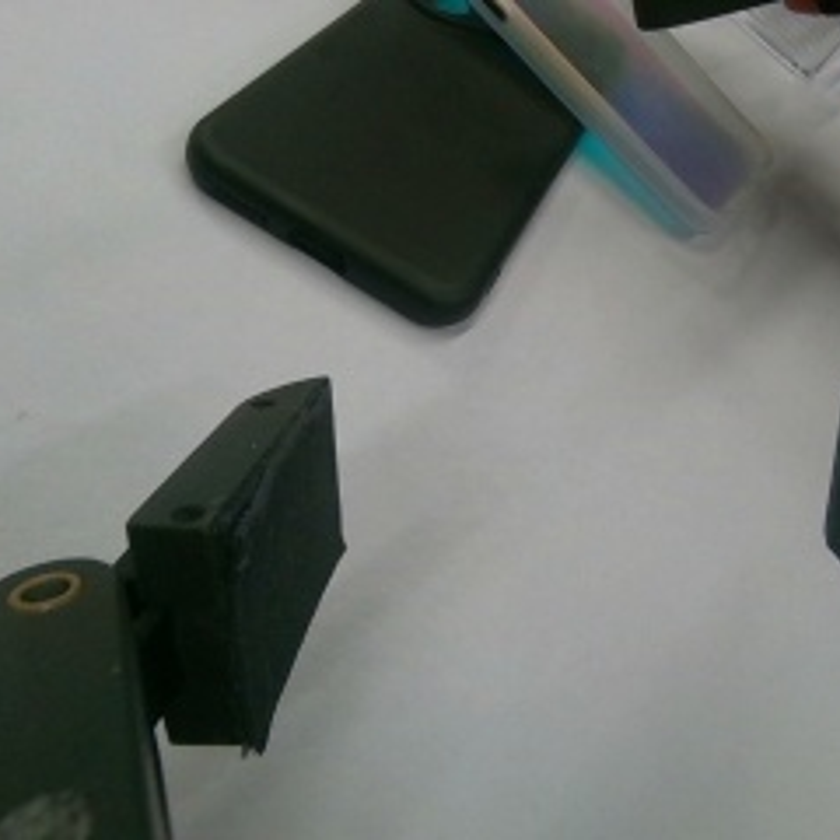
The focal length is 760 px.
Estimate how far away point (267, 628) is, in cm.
7.5
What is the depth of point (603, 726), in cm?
15.2
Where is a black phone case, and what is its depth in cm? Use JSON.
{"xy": [390, 145], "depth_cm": 19.7}
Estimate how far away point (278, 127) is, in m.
0.18
